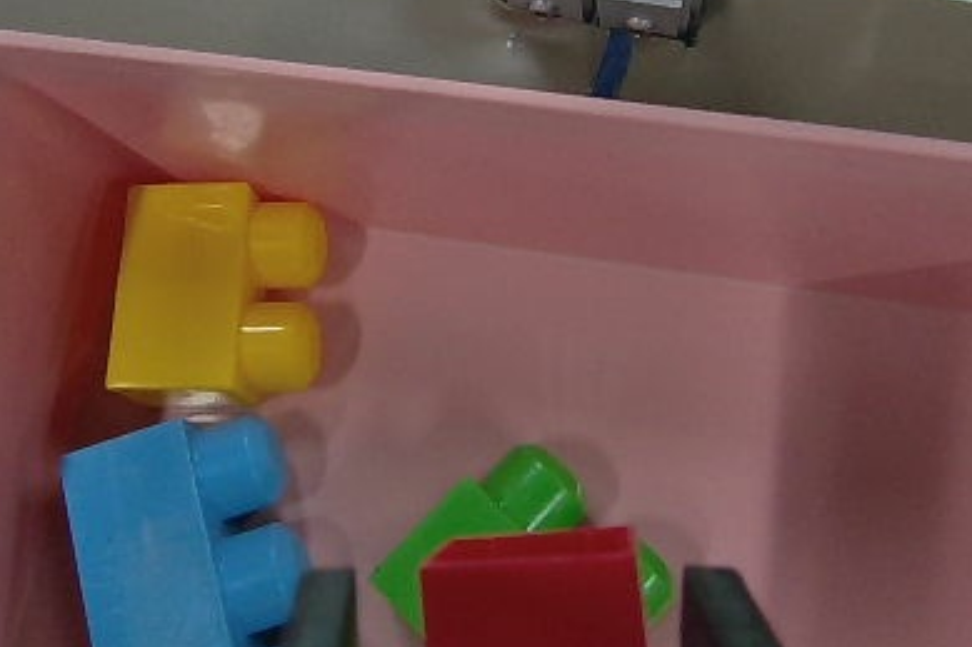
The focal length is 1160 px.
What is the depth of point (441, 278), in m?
0.370
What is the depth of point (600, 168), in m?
0.293
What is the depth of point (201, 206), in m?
0.354
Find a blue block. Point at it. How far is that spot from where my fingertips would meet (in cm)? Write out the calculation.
Where the fingertips would meet: pixel (517, 635), depth ≈ 16.0 cm
Blue block: pixel (186, 585), depth ≈ 31.8 cm
Ahead = object depth − fingertip depth = 31.8 − 16.0 = 15.8 cm
Right of the fingertips ≈ -7.9 cm
Down from the fingertips ≈ 4.3 cm
Total distance = √(ahead² + right² + down²) = √(15.8² + (-7.9)² + 4.3²) = 18.2 cm
